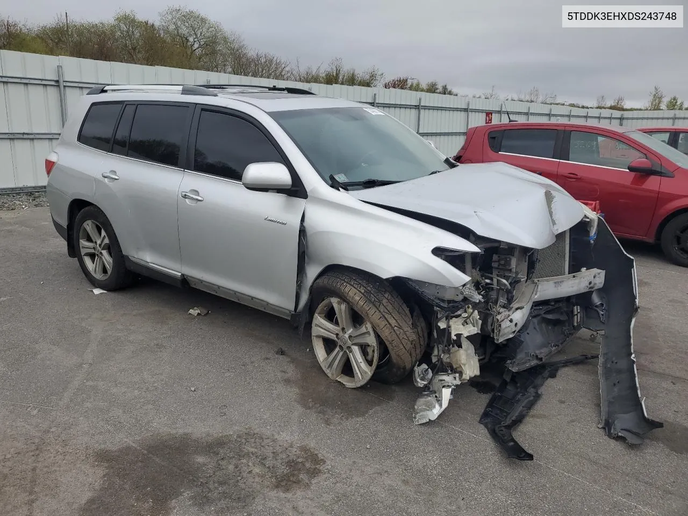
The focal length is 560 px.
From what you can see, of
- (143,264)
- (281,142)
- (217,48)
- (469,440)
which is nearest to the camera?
(469,440)

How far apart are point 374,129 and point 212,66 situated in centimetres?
2047

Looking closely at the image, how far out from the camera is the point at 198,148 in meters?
4.41

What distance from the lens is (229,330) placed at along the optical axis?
4.74 metres

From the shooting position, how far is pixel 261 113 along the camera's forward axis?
4.08 meters

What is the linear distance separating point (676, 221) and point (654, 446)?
4.68m

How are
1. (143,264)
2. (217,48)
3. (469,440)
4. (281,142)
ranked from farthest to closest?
(217,48) > (143,264) > (281,142) > (469,440)

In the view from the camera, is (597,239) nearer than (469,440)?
No

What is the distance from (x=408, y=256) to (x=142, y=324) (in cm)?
274

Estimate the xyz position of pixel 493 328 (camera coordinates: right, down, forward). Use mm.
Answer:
(906, 428, 3381)

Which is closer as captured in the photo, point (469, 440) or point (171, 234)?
point (469, 440)

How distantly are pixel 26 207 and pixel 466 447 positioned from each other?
9467 millimetres

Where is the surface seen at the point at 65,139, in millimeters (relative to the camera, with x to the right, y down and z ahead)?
(-2825, -1201, 5660)

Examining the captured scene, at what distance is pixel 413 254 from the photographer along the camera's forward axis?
3.19 meters

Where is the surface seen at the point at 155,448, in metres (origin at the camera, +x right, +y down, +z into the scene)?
(-1.05, 1.06, 3.12)

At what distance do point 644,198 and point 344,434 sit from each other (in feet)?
18.2

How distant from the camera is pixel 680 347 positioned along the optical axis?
4512 millimetres

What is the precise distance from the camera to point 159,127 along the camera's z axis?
475 centimetres

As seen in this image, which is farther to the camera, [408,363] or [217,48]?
[217,48]

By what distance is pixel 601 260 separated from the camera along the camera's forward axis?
14.3 ft

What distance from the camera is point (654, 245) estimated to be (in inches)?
318

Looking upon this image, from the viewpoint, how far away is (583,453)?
3.08 m

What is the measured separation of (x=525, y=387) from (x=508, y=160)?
192 inches
